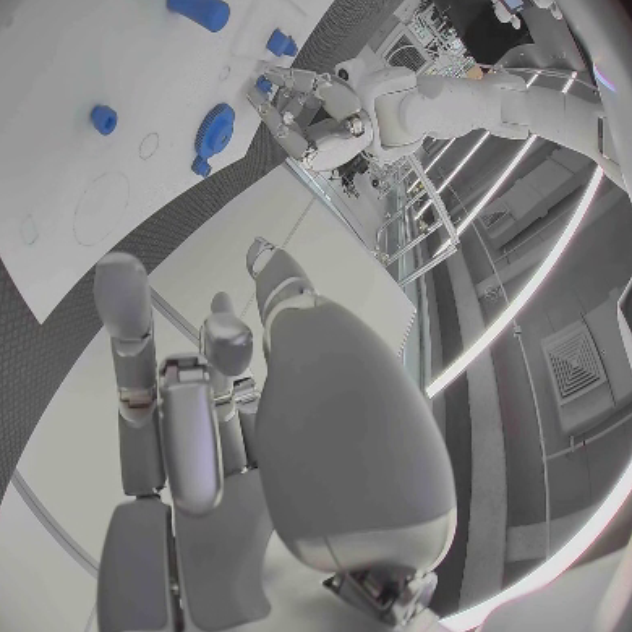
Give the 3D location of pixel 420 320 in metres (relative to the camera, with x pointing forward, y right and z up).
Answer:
(2.551, 1.291, -0.026)

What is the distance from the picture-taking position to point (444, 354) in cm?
236.1

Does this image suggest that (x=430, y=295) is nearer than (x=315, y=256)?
No

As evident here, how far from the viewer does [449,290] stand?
2565mm

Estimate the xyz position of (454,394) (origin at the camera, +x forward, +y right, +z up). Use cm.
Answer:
(199.2, 146.6, -62.2)

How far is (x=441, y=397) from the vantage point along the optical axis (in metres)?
2.061

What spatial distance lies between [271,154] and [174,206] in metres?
0.369

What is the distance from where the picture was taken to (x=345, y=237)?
4.125 feet

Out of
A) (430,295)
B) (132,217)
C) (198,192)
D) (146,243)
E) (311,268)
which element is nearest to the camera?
(132,217)

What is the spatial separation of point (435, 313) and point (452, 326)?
0.282 m

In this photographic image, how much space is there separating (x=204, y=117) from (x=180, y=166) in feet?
0.186

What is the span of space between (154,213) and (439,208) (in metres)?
1.340

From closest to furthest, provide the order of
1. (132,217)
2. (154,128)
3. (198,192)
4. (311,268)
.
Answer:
(154,128), (132,217), (198,192), (311,268)

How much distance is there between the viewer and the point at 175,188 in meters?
0.233

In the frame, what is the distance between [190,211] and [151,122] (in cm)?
21.8

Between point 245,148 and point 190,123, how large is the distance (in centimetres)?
20.6

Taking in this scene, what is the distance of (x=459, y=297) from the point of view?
240.9cm

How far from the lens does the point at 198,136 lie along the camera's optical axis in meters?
0.201

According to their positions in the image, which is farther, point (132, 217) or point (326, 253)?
point (326, 253)

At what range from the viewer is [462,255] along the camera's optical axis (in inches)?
99.78

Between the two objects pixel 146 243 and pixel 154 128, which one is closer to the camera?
pixel 154 128

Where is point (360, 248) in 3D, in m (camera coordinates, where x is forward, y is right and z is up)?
(1.293, 0.271, 0.324)

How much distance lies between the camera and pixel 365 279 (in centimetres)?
129.5
